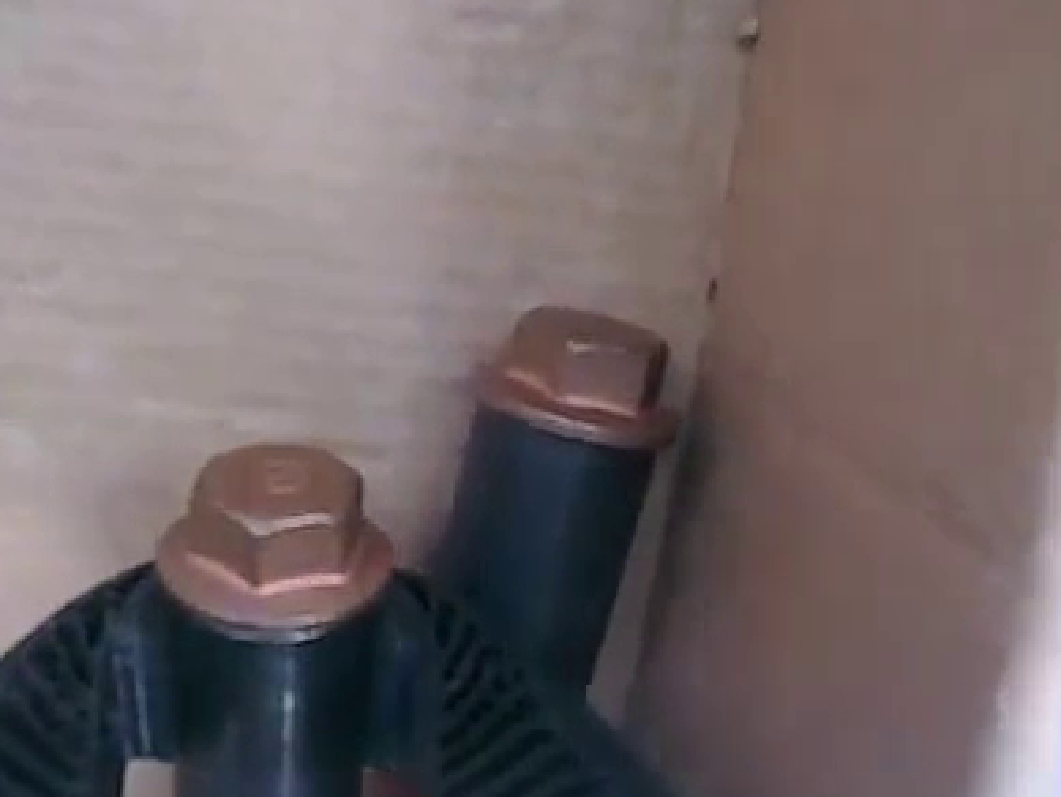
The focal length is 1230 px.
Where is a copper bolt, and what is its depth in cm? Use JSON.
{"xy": [576, 372], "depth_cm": 12.0}
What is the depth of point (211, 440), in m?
0.138
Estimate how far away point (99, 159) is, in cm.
13.2
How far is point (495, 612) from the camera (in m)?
0.126
